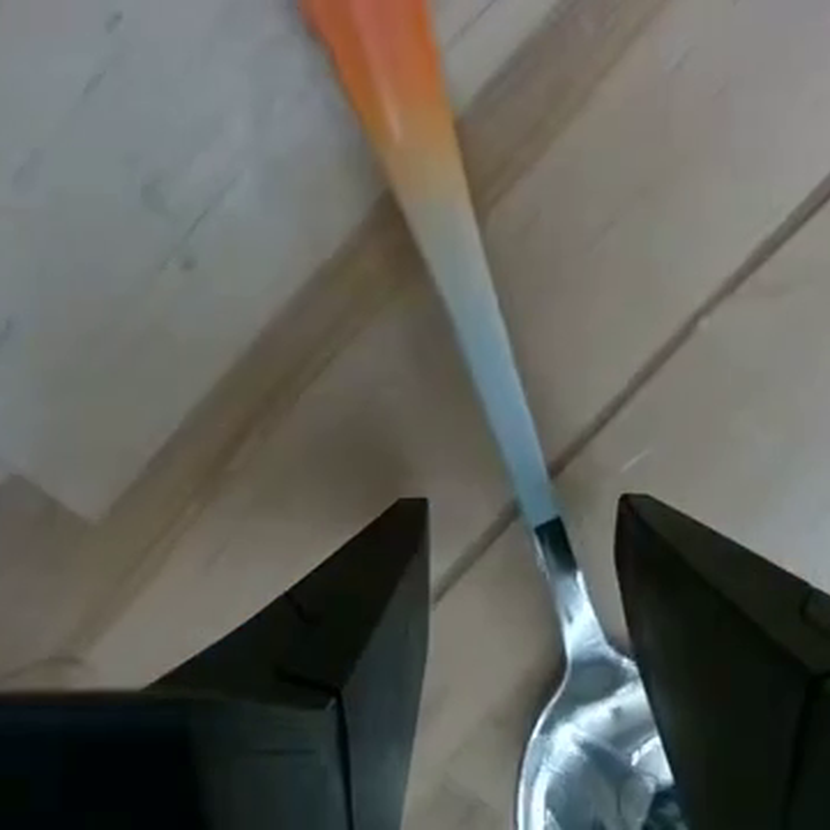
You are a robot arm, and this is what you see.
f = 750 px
Before grasping the spoon, should you move the gripper right? Reply YES or NO.
YES
Camera frame question: should the TCP go up or down to point at the spoon?
down
